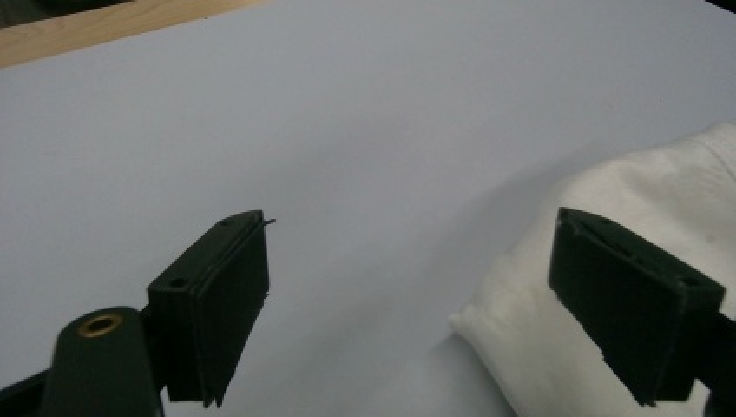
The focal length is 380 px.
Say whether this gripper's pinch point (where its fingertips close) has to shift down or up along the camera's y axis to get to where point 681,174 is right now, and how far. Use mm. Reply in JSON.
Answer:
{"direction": "up", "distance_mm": 19}

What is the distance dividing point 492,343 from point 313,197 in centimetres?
10.3

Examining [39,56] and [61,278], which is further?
[39,56]

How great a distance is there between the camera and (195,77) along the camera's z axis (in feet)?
0.765

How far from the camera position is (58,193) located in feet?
0.581

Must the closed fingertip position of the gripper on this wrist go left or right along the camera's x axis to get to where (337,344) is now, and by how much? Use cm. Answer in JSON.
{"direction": "left", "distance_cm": 2.2}

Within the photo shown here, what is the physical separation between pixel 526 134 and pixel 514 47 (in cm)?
9.4

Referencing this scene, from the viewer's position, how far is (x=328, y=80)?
23.9 cm

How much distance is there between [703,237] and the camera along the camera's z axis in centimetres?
14.6

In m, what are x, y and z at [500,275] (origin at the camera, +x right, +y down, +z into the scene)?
(0.048, 0.024, 0.135)

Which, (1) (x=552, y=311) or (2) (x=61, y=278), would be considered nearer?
(1) (x=552, y=311)

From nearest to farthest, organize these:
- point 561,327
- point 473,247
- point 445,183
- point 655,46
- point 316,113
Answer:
point 561,327
point 473,247
point 445,183
point 316,113
point 655,46

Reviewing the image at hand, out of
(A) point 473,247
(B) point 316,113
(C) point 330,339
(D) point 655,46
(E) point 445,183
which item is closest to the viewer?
(C) point 330,339

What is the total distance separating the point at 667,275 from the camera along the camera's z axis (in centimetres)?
6.5

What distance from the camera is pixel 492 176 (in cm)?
20.0

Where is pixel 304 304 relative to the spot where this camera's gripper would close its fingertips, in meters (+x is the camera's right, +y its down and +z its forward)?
(-0.036, 0.033, 0.040)

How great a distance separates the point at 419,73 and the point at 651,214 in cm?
15.9

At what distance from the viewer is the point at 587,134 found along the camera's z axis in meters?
0.225

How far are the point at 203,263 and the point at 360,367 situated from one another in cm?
8.9

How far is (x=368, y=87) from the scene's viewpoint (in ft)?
0.780

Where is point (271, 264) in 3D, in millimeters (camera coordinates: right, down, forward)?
(-41, 25, 162)

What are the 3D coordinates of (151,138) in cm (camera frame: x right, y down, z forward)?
(-11.6, -3.8, 20.1)

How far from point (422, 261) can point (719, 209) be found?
11.4cm

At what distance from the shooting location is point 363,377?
0.138 meters

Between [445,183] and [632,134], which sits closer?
[445,183]

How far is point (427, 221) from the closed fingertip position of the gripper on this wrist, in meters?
0.071

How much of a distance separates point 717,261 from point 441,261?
10.4 centimetres
